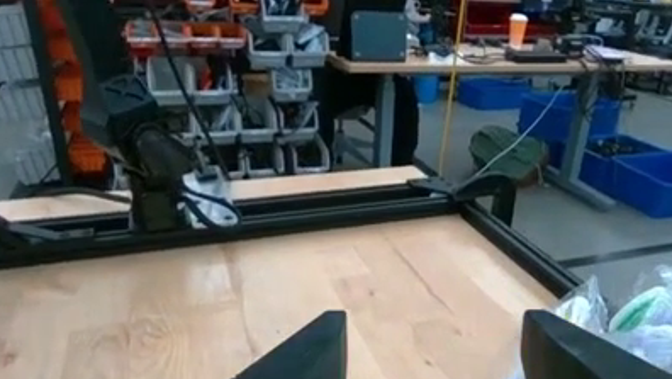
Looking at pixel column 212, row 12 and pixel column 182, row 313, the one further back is pixel column 212, row 12.
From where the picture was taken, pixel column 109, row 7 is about fifty-three centimetres away.
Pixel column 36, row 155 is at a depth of two hundred fifty-seven centimetres.
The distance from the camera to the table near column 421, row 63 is two hundred twenty-three centimetres.
